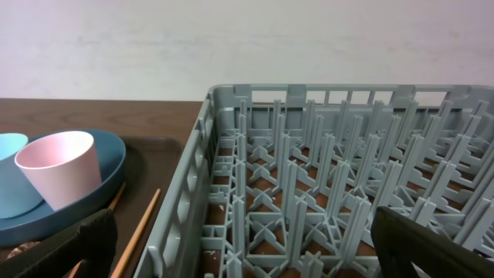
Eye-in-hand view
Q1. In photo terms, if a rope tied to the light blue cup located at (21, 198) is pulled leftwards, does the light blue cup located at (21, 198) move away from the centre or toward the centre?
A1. away from the centre

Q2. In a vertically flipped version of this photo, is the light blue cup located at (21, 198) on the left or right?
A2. left

